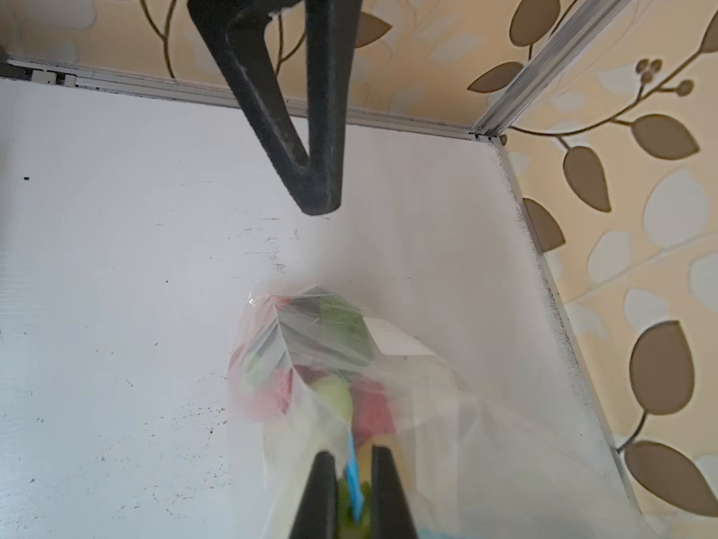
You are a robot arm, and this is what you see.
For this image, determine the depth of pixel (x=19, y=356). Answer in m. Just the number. 0.309
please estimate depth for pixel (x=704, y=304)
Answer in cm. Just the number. 45.0
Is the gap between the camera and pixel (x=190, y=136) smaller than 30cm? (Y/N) N.
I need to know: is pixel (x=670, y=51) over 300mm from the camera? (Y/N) Y.
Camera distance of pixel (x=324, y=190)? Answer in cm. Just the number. 12.0
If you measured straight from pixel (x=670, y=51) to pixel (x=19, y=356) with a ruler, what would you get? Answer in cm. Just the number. 74.2
